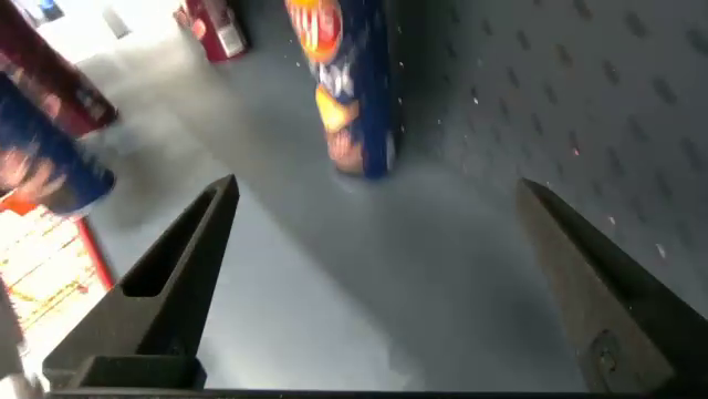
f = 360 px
Query: how about the surface at (465, 150), is it farther than 75 cm from the camera
Result: No
Query: How much farther from the camera is the surface at (188, 39) than the surface at (352, 68)? Answer in a sentence.
Result: The gap is 32.1 cm.
Query: Depth of the surface at (392, 30) from the viewer? Tell me briefly.
Result: Roughly 30.8 cm from the viewpoint.
Query: whats closer to the camera the surface at (295, 338) or the surface at (576, 115)
Answer in a sentence.
Result: It looks like the surface at (576, 115) is nearer.
Query: Let me check the distance from the surface at (295, 338) to the surface at (352, 68). Answer in a sentence.
Result: That's roughly 20.7 cm.
